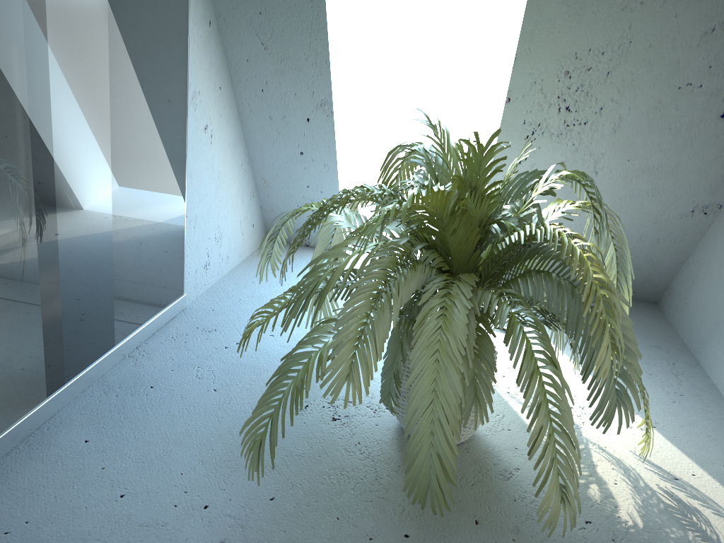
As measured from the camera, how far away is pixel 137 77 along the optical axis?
72.2 inches

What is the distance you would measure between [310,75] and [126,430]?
1.46 m

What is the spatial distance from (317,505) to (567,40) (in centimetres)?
164

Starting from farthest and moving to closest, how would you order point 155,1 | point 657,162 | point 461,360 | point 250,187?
point 250,187, point 657,162, point 155,1, point 461,360

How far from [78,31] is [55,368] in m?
0.87

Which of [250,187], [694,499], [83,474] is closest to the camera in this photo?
[83,474]

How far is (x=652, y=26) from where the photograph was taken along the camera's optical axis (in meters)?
1.97

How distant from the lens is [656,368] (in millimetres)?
2408

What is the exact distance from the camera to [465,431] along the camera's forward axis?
1724 millimetres

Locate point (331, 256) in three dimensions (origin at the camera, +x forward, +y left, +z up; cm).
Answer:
(149, 7, 4)

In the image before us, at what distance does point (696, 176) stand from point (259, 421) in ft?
6.47

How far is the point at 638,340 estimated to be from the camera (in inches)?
104

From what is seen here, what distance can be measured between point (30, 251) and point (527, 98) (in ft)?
5.59

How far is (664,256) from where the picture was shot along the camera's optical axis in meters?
2.82

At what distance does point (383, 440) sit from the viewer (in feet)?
5.77

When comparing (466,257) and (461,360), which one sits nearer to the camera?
(461,360)

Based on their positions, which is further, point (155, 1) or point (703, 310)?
point (703, 310)

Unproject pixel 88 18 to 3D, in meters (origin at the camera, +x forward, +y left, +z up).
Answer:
(1.57, 0.68, 0.63)

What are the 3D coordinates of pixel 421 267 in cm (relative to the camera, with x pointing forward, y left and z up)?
(146, -14, 1)

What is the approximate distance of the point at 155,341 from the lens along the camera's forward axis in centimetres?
216

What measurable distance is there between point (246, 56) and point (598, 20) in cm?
127

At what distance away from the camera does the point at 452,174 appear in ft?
5.36
